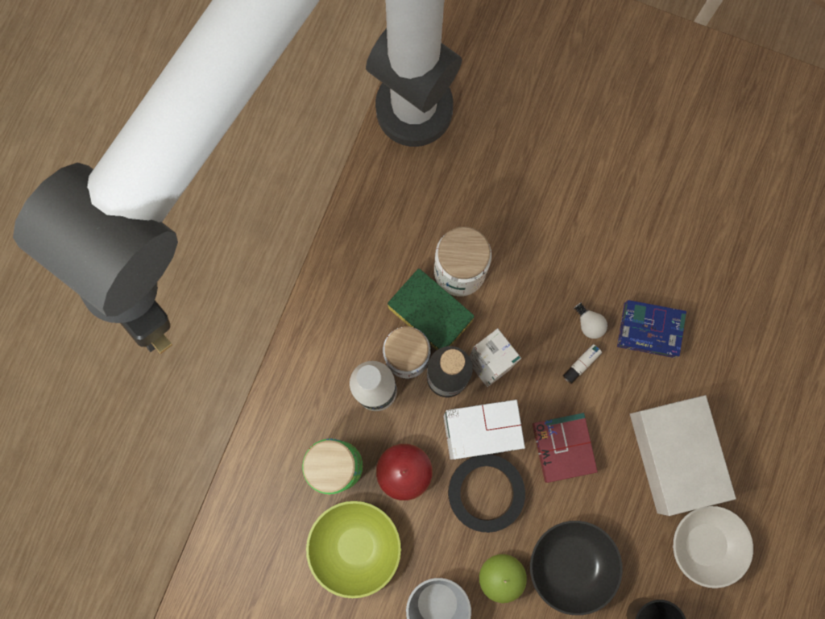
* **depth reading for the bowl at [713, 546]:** 1.39 m
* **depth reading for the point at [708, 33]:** 1.51 m
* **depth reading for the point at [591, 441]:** 1.42 m
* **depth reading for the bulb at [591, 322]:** 1.41 m
